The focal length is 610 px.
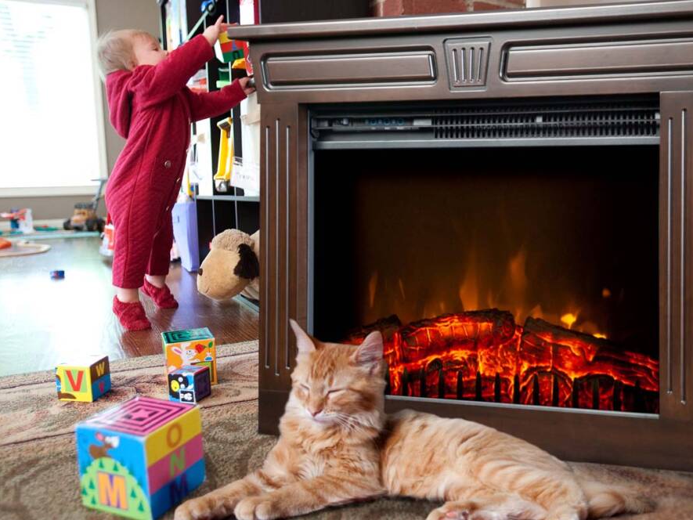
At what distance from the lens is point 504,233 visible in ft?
4.52

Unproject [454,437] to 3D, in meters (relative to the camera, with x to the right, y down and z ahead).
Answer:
(0.18, 0.30, 1.01)

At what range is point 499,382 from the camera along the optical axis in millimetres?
1285

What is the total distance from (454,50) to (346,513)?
2.77 feet

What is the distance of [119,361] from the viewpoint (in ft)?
6.09

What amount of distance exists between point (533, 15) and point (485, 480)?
31.2 inches

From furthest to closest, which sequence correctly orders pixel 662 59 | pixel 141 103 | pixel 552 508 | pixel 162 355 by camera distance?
pixel 141 103
pixel 162 355
pixel 662 59
pixel 552 508

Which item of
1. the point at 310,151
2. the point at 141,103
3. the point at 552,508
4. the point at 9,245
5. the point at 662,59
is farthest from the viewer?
the point at 9,245

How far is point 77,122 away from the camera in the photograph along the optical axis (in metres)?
6.10

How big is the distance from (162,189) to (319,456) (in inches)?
63.6

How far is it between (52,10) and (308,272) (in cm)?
589

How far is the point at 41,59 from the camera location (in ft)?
19.4

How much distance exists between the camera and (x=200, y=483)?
1.08 meters

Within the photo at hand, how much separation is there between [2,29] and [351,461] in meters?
6.27

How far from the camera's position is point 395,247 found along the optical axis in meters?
1.44

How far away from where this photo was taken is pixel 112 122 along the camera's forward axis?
2.54 m

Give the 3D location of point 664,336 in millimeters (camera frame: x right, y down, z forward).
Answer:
(585, 140, 1114)

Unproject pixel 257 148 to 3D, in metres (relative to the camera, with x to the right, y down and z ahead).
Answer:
(-0.35, -0.44, 2.37)

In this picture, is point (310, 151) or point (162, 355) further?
point (162, 355)

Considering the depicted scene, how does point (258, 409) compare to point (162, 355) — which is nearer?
point (258, 409)

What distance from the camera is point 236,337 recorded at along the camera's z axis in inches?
84.4

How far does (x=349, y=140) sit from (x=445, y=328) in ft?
1.57
